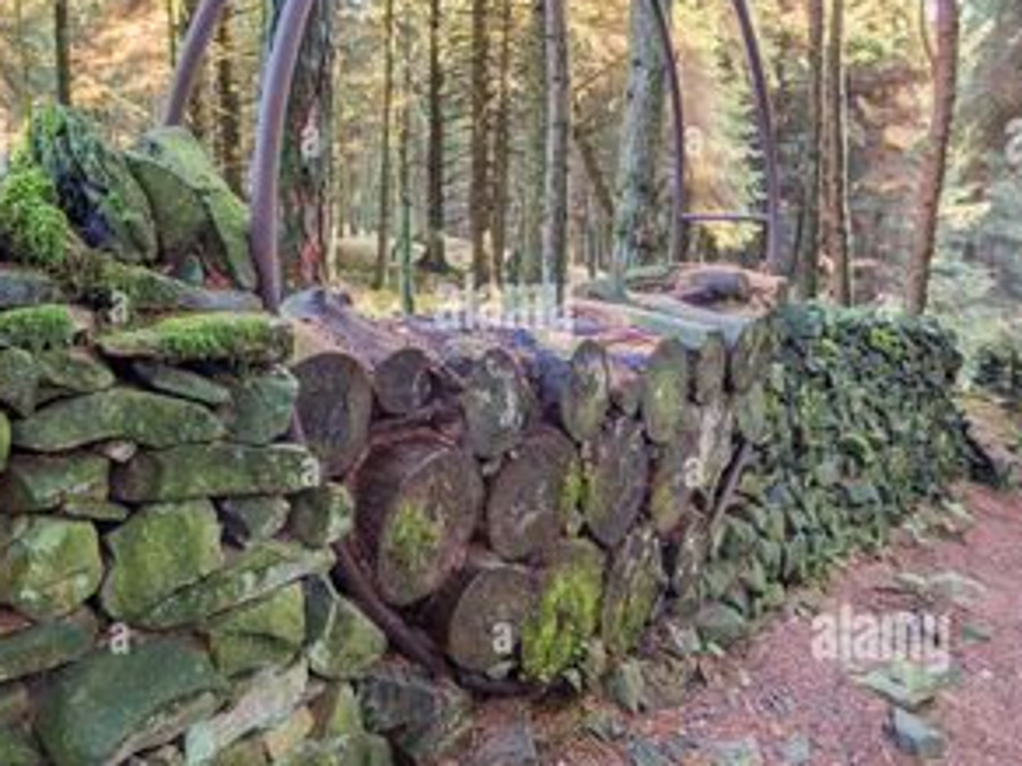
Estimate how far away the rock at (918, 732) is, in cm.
377.1
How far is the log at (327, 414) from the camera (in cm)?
260.5
